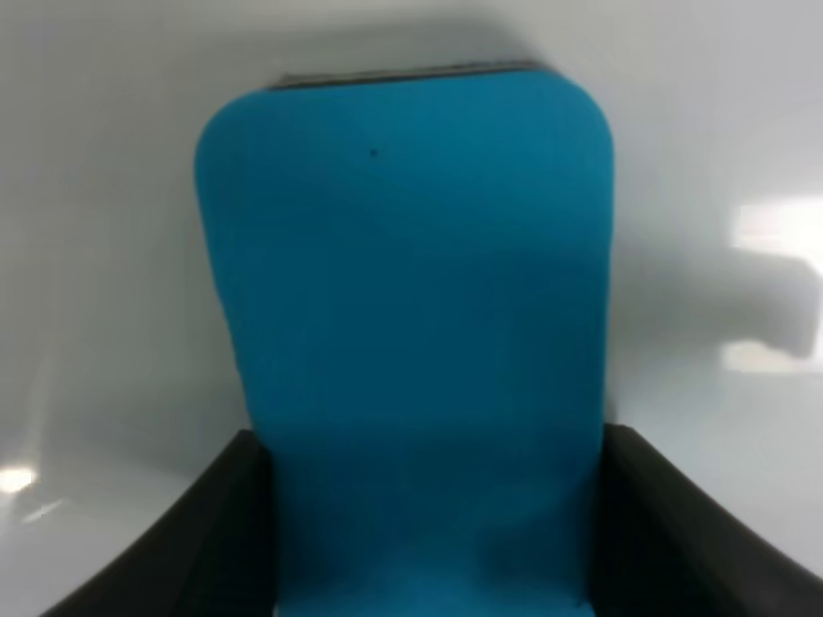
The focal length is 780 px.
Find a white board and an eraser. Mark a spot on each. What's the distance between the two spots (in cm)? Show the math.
White board: pixel (89, 193), depth ≈ 11.6 cm
Eraser: pixel (413, 282), depth ≈ 10.8 cm
Offset across the image ≈ 5.0 cm
Depth offset = 11.6 − 10.8 = 0.8 cm
Straight-line distance = √(offset across the image² + depth offset²) = √(5.0² + 0.8²) = 5.1 cm
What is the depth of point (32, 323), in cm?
12.3
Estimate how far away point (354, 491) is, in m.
0.119
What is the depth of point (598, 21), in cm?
10.5
